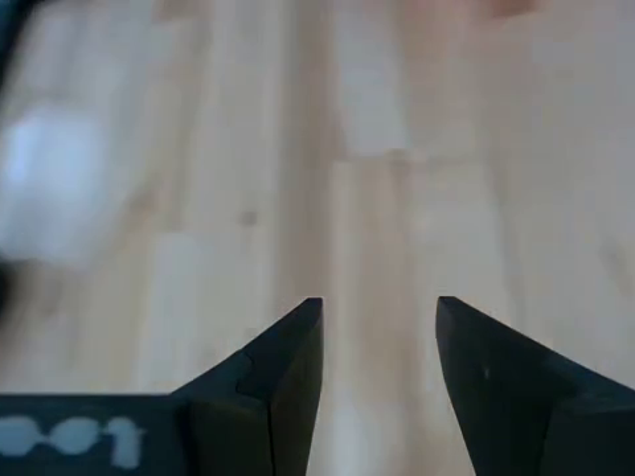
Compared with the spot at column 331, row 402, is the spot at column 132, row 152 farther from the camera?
yes
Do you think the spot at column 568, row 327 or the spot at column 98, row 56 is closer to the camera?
the spot at column 568, row 327
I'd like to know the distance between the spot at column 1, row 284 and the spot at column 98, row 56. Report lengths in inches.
around 9.0 inches
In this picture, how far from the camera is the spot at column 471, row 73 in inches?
around 9.9 inches
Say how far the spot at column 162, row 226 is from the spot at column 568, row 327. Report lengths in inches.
around 9.8 inches
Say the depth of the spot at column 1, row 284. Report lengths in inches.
around 12.6 inches
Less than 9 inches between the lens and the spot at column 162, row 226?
no
